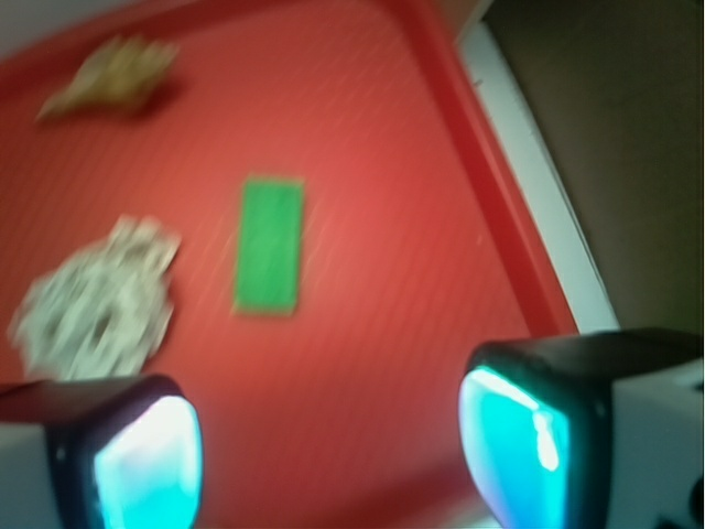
Question: Distance from camera to the surface at <273, 402>: does it exceed 5 inches? Reply YES or NO.
Answer: YES

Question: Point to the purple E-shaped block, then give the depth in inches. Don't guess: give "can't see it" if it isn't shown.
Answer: can't see it

Question: Do you have the green block in sight? Reply YES or NO.
Answer: YES

